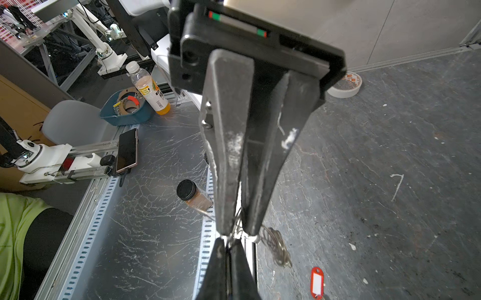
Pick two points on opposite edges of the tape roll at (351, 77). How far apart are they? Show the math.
True span ≈ 9.5 cm
Edge pixels: (335, 97), (359, 75)
Apparent span = √((359 − 335)² + (97 − 75)²) = 33 px
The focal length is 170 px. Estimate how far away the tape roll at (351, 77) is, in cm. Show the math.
Distance from the camera = focal length × true span / apparent span = 170 × 9.5 / 33 = 48.9 cm
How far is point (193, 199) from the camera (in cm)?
37.6
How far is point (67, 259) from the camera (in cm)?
47.8
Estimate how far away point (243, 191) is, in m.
0.09
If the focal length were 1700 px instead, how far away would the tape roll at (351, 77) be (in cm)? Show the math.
Distance from the camera = focal length × true span / apparent span = 1700 × 9.5 / 33 = 489.4 cm
